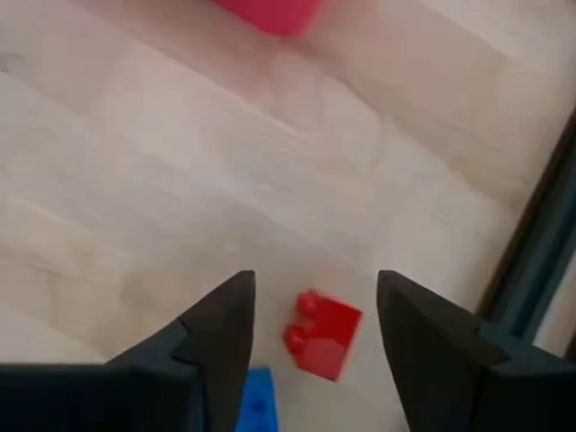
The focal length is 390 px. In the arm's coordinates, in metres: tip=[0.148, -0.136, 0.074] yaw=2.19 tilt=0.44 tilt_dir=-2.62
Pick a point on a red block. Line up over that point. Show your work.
Red block: at (322, 334)
Going straight down, the gripper lands at: (293, 269)
Offset right in the image: about 0.012 m
Offset up in the image: about -0.028 m
Image right, in the arm's axes = (cos(yaw), sin(yaw)) = (cos(2.19), sin(2.19)) = (-0.580, 0.814)
Image up, in the arm's axes = (-sin(yaw), cos(yaw)) = (-0.814, -0.580)
Move = offset right * image right + offset up * image up = 0.012 * (-0.580, 0.814) + (-0.028) * (-0.814, -0.580) = (0.016, 0.026) m
Goal = tip + move = (0.148, -0.136) + (0.016, 0.026) = (0.164, -0.110) m
Distance to move = sqrt(0.016^2 + 0.026^2) = 0.031 m
Lined up already (within 0.02 m)? 0.031 >= 0.02, so no
